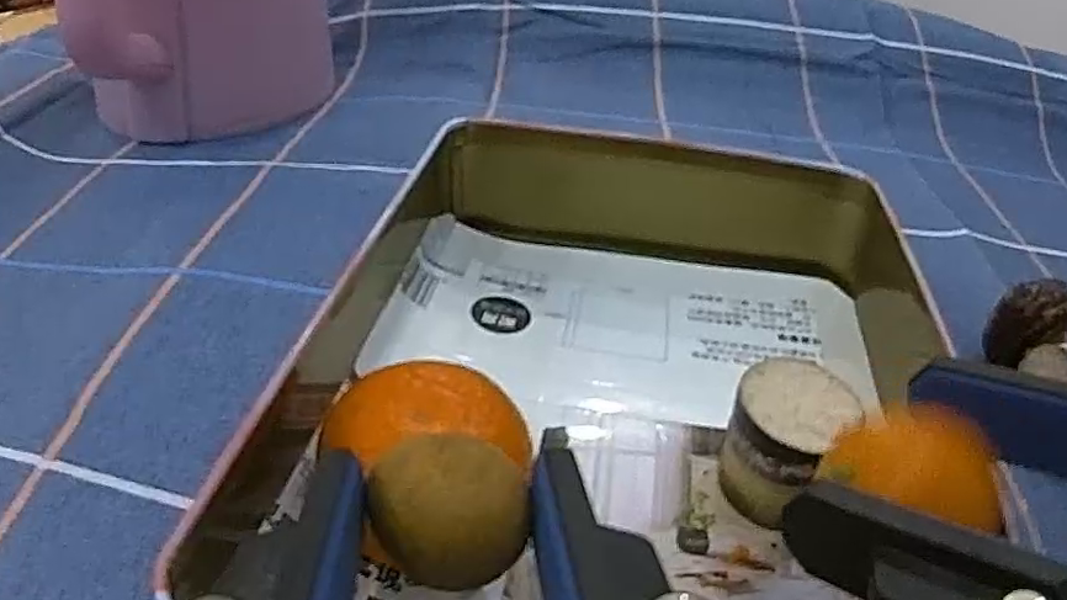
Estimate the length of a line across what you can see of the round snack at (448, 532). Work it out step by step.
Real size ~ 2.5 cm
Edge pixels: (448, 434), (448, 589)
Size in the image = 589 - 434 = 155 px
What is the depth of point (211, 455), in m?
0.184
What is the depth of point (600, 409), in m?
0.202
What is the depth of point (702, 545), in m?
0.163
